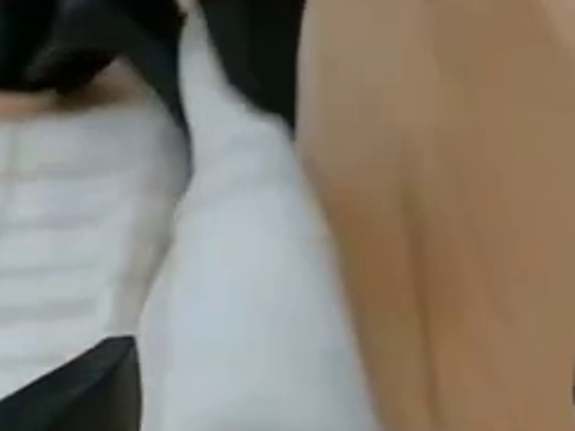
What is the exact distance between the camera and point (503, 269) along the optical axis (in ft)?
0.744

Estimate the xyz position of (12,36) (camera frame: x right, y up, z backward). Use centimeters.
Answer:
(-10.4, 6.7, -29.2)

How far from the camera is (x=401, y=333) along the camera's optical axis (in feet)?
0.700

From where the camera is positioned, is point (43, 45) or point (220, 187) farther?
point (43, 45)

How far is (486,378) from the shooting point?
199 mm

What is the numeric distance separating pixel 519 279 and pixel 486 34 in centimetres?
14.0

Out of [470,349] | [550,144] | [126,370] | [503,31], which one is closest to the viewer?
[126,370]

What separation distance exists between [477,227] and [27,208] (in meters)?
0.155

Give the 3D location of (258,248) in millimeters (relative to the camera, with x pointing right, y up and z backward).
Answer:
(-7, -8, -191)

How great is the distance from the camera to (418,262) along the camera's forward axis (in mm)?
233

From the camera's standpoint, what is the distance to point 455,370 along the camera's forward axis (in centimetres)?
20.2

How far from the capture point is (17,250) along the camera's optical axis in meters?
0.253

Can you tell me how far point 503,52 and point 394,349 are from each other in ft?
0.513

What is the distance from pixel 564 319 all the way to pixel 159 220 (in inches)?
5.19

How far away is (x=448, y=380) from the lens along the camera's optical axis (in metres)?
0.200

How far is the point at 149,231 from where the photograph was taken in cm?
25.3

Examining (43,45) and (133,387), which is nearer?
(133,387)

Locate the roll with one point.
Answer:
[265, 387]
